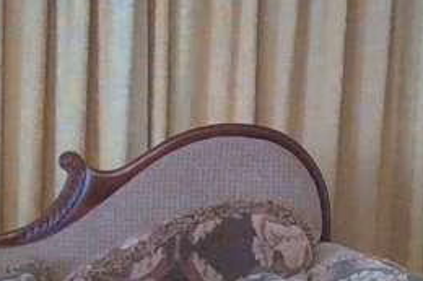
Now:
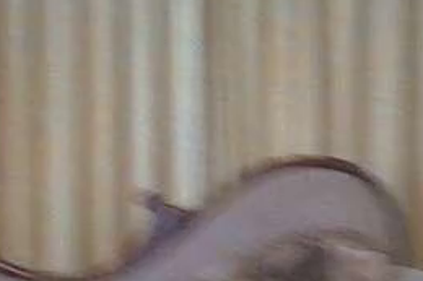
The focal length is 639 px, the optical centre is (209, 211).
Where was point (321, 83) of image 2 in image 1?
[259, 47]
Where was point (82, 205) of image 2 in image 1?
[1, 162]
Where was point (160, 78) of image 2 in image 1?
[90, 31]
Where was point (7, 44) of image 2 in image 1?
out of view
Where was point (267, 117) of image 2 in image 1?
[202, 80]
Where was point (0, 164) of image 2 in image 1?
out of view
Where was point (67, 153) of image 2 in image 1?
out of view
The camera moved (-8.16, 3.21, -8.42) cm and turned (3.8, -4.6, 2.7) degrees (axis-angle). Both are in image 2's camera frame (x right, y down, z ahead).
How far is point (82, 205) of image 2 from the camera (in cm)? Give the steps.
In image 1: (1, 162)
Lens distortion: small
Corrected for the turn = (1, 162) rotated by (-3.8, 4.6, -2.7) degrees = (56, 214)
Parallax in x = 56 - 82 = -26 px
Pixels from centre = 56 - 209 = -153 px
Depth = (focal length · move right - pixels from centre · move ahead) / parallax = (639 · (-8.16) - (-153) · (-8.42)) / (-26) = (-5214.24 - 1288.26) / (-26) = -6502.5 / (-26) = 250.1 cm
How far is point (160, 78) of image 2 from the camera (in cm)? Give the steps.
In image 1: (90, 31)
Lens distortion: small
Corrected for the turn = (90, 31) rotated by (-3.8, 4.6, -2.7) degrees = (137, 82)
Parallax in x = 137 - 160 = -23 px
Pixels from centre = 137 - 209 = -72 px
Depth = (focal length · move right - pixels from centre · move ahead) / parallax = (639 · (-8.16) - (-72) · (-8.42)) / (-23) = (-5214.24 - 606.24) / (-23) = -5820.48 / (-23) = 253.1 cm
